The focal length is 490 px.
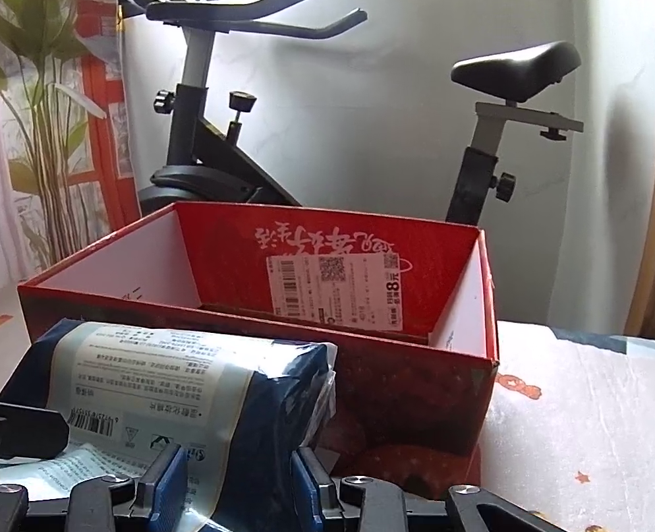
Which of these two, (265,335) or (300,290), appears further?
(300,290)

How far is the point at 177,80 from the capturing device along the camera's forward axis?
1223 millimetres

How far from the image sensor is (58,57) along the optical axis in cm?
66.4

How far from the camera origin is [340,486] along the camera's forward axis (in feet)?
0.34

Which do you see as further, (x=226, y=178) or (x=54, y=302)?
(x=226, y=178)

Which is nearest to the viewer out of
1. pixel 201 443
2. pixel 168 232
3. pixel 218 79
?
pixel 201 443

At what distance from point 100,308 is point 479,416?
22.4 cm

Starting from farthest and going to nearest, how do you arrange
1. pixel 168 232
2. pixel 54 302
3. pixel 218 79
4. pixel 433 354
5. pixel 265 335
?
pixel 218 79
pixel 168 232
pixel 54 302
pixel 265 335
pixel 433 354

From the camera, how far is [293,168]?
49.45 inches

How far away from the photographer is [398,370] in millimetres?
233

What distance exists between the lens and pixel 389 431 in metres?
0.25

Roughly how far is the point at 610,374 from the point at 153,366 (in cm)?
45.8

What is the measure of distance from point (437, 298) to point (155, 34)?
3.694 ft

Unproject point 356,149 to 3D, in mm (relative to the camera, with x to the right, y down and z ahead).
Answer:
(76, -287, 1198)

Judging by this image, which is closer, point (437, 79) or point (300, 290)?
point (300, 290)

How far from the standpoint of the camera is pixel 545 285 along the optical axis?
1194 mm

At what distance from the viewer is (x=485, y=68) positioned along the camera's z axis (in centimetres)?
79.0

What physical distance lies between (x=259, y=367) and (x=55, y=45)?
0.75 m

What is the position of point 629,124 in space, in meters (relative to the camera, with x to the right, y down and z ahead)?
(0.497, -0.243, 0.667)

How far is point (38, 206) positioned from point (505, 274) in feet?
3.48

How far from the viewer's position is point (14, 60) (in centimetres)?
57.9

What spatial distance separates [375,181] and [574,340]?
30.51 inches

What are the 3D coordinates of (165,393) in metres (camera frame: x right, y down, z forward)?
(-0.056, 0.044, 0.161)
